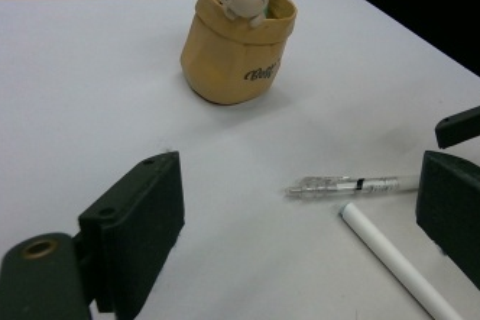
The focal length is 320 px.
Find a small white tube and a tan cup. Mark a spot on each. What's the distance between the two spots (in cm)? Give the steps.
Small white tube: at (434, 303), depth: about 18.5 cm
Tan cup: at (232, 51), depth: about 22.8 cm
Difference in the image plane: about 20.5 cm
Depth difference = 22.8 - 18.5 = 4.3 cm
Total distance = sqrt(difference in the image plane^2 + depth difference^2) = sqrt(20.5^2 + 4.3^2) = 20.9 cm
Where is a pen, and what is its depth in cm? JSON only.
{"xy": [315, 186], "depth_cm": 22.9}
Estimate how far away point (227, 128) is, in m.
0.249
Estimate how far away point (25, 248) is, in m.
0.061
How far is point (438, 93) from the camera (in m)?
0.404
